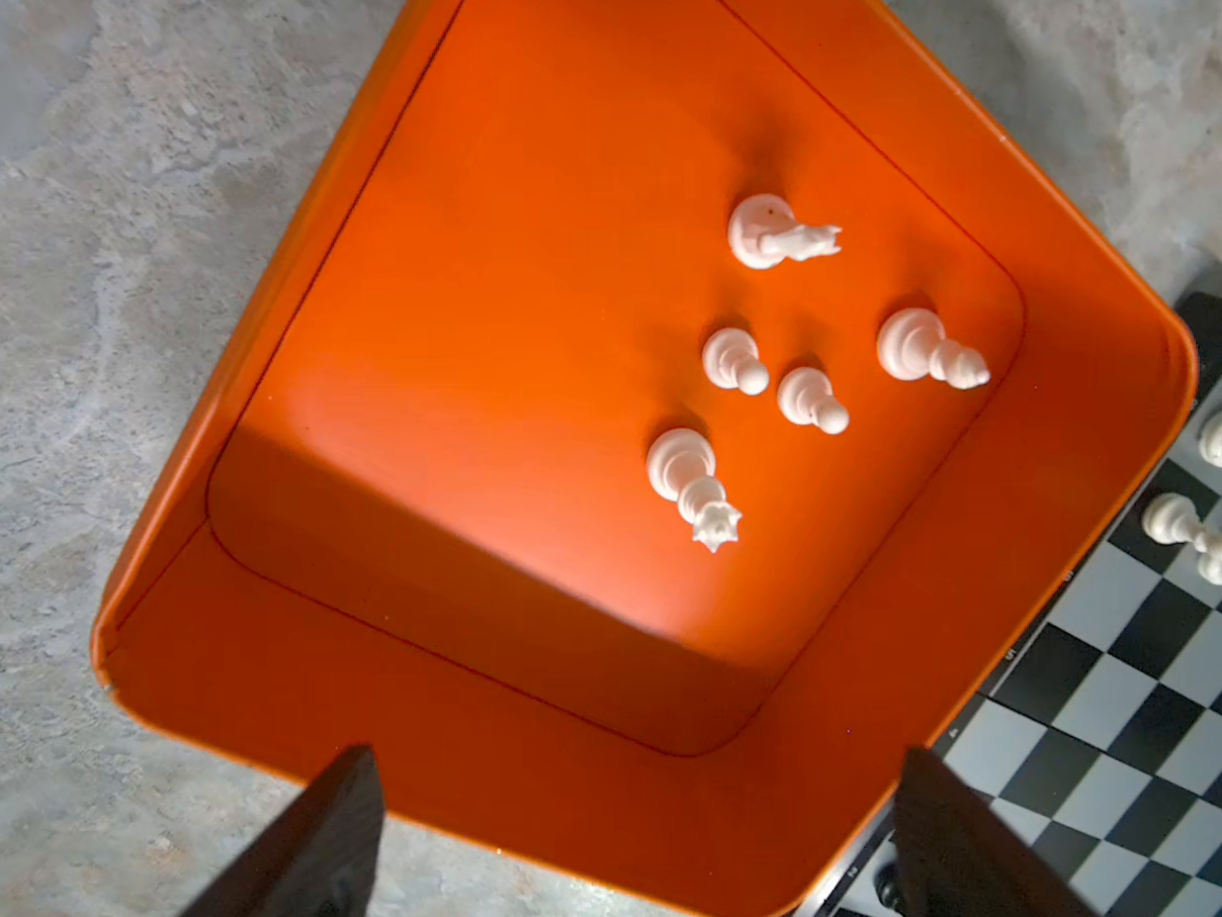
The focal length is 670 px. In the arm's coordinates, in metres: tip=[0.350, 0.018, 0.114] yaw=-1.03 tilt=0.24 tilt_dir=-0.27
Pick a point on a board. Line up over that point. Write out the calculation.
Board: pixel (1174, 740)
Where the gripper would land: (564, 473)
Offset right in the image ~ 0.233 m
Offset up in the image ~ -0.120 m
Image right, in the arm's axes = (cos(yaw), sin(yaw)) = (cos(-1.03), sin(-1.03)) = (0.515, -0.857)
Image up, in the arm's axes = (-sin(yaw), cos(yaw)) = (0.857, 0.515)
Move = offset right * image right + offset up * image up = 0.233 * (0.515, -0.857) + (-0.120) * (0.857, 0.515) = (0.017, -0.261) m
New position = tip + move = (0.350, 0.018) + (0.017, -0.261) = (0.367, -0.243) m
Length of the move = sqrt(0.017**2 + (-0.261)**2) = 0.262 m
Already lined up (within 0.02 m)? 0.262 >= 0.02, so no
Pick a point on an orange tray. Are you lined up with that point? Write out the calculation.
Orange tray: pixel (408, 567)
Where the gripper would land: (564, 473)
Offset right in the image ~ -0.045 m
Offset up in the image ~ -0.024 m
Image right, in the arm's axes = (cos(yaw), sin(yaw)) = (cos(-1.03), sin(-1.03)) = (0.515, -0.857)
Image up, in the arm's axes = (-sin(yaw), cos(yaw)) = (0.857, 0.515)
Move = offset right * image right + offset up * image up = -0.045 * (0.515, -0.857) + (-0.024) * (0.857, 0.515) = (-0.044, 0.026) m
New position = tip + move = (0.350, 0.018) + (-0.044, 0.026) = (0.306, 0.044) m
Length of the move = sqrt((-0.044)**2 + 0.026**2) = 0.051 m
Lined up (within 0.02 m)? 0.051 >= 0.02, so no
